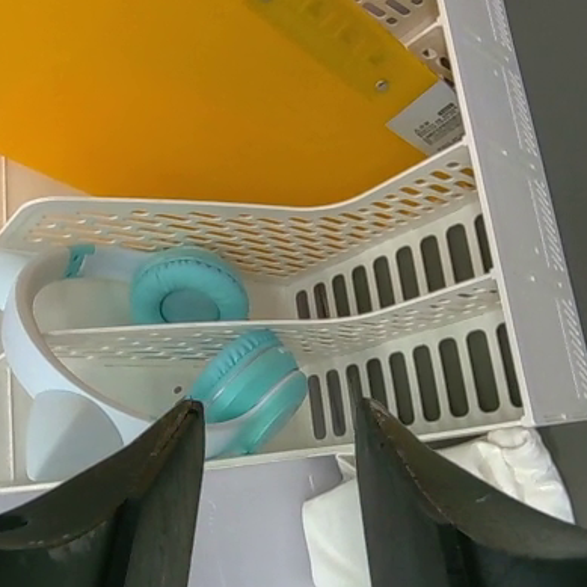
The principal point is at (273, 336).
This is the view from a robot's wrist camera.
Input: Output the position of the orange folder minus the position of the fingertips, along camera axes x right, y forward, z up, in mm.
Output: (-28, 196, 165)
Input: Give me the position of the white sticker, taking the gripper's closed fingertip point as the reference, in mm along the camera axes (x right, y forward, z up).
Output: (95, 217, 151)
